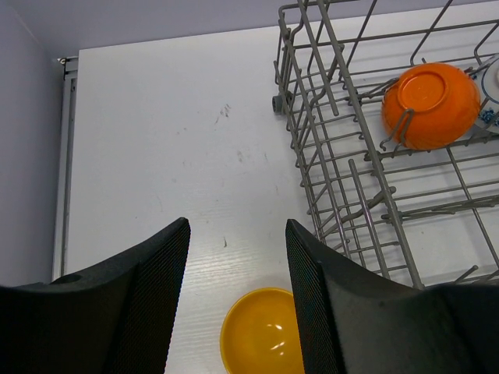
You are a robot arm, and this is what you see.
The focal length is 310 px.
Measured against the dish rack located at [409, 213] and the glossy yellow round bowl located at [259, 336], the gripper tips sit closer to the glossy yellow round bowl.
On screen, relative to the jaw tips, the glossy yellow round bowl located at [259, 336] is lower.
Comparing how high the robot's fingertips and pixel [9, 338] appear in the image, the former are higher.
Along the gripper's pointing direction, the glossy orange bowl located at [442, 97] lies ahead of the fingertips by 23.3 cm.
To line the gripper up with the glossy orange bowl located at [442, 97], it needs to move 23.2 cm to the right.
